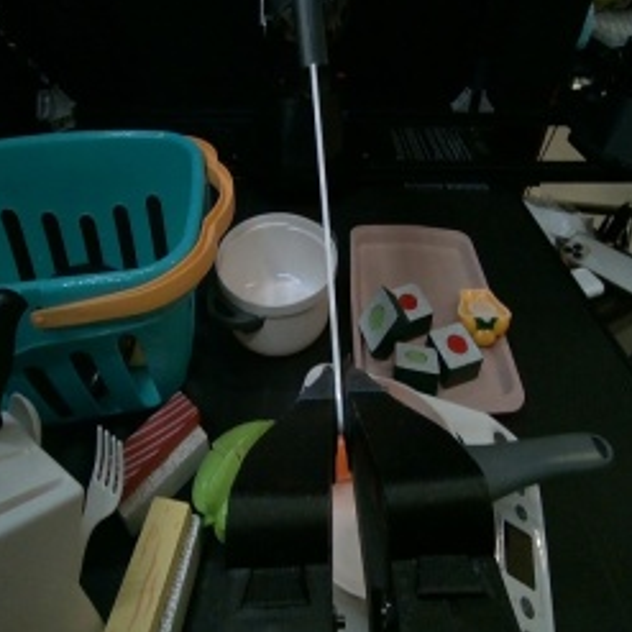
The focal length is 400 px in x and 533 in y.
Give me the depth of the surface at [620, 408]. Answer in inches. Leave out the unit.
14.8
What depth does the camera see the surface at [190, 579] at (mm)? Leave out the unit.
259
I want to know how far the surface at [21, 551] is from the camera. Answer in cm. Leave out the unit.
17.9
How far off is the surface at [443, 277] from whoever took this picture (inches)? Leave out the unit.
19.0
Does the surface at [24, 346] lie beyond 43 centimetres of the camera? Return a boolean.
False
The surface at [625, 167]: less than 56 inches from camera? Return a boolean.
True
